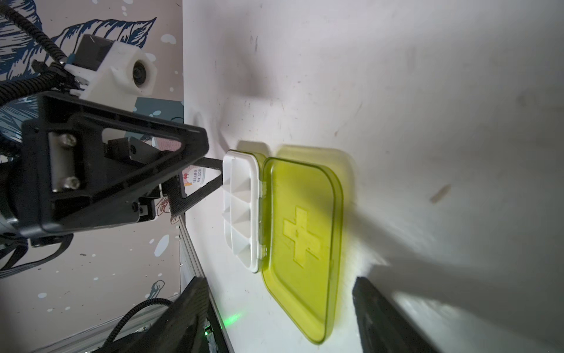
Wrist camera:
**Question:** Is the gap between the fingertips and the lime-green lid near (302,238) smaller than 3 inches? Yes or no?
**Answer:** yes

